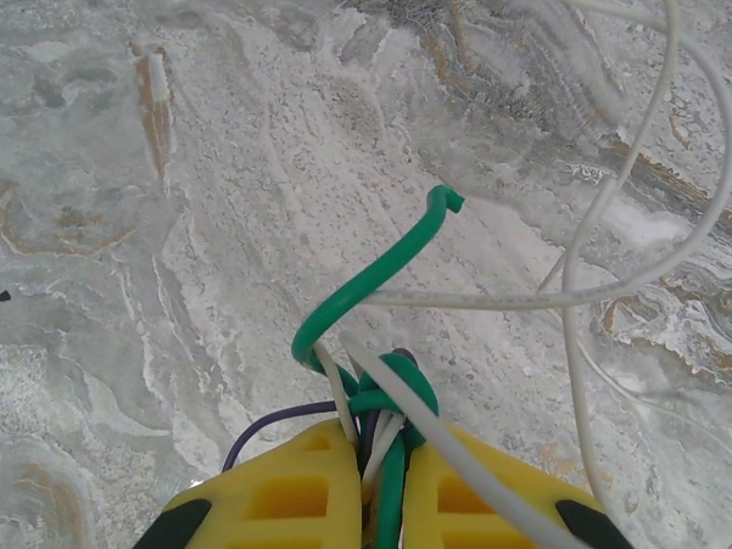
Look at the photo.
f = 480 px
Pixel (465,107) sits 181 millimetres from the camera.
From the lens, pixel (386,309) is about 175 millimetres away.
From where the picture was taken, pixel (77,349) is about 177 millimetres away.
The distance between the camera and pixel (291,247) comes out to 178 millimetres.
The distance between the lens and pixel (313,61) is 184 millimetres.
The straight-line distance between pixel (465,107) and pixel (242,320) is 116 millimetres.
